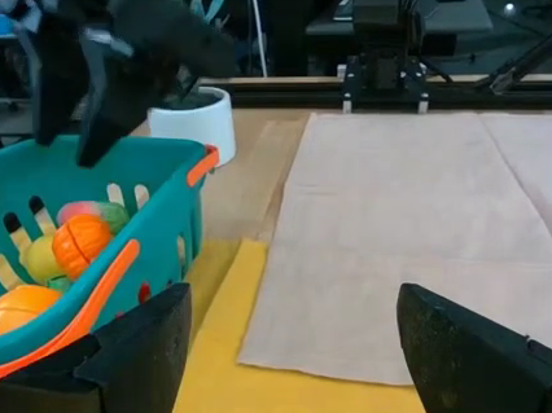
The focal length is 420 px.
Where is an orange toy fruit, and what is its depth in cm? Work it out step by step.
Pixel: (83, 233)
Opposite edges: (59, 263), (99, 218)
Size in pixels = √((99 − 59)² + (263 − 218)²) = 60 px
Real size ≈ 4.1 cm
Distance = focal length × real size ÷ size in pixels = 420 × 4.1 ÷ 60 = 28.7 cm
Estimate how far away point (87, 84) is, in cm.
30.0
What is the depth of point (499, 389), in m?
0.067
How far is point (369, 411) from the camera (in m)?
0.228
